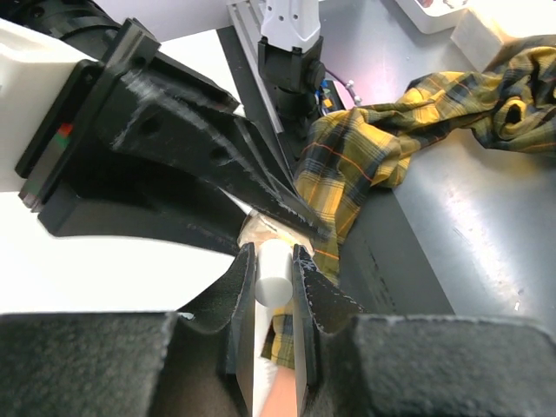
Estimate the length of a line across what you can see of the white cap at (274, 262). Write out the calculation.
Physical size ≈ 3.0 cm
Endpoints: (274, 239), (274, 307)
Size in the image = 307 - 239 = 68 px
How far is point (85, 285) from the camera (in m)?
0.458
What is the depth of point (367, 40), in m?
0.628
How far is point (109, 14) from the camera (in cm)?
62.6
